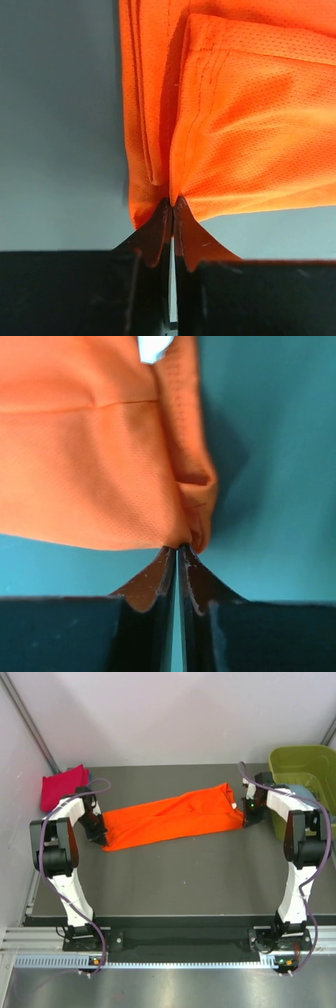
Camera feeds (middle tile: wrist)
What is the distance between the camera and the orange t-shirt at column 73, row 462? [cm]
13.6
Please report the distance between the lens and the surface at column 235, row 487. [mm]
136
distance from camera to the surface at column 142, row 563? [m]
0.180
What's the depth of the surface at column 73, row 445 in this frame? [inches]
5.3
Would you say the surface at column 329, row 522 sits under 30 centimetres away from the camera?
Yes.
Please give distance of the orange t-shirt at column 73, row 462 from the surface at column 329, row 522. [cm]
13.0
